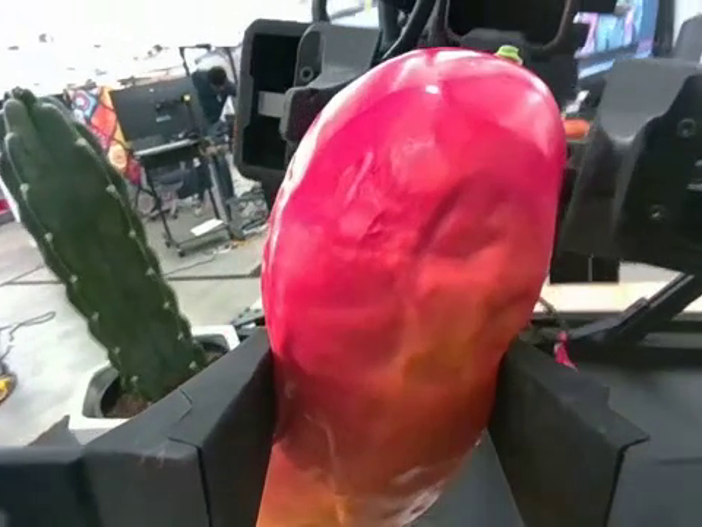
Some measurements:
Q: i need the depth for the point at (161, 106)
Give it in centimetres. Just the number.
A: 387.3
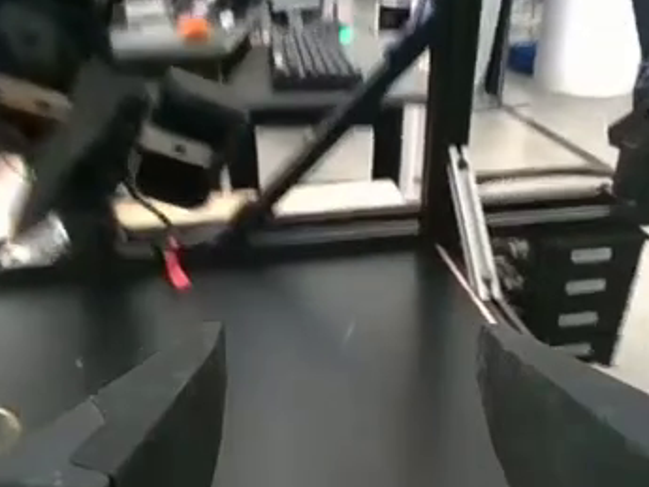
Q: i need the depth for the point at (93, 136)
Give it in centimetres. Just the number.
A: 23.8
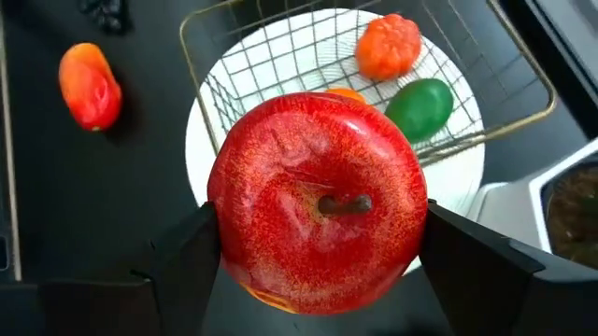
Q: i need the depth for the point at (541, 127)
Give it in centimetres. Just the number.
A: 36.4
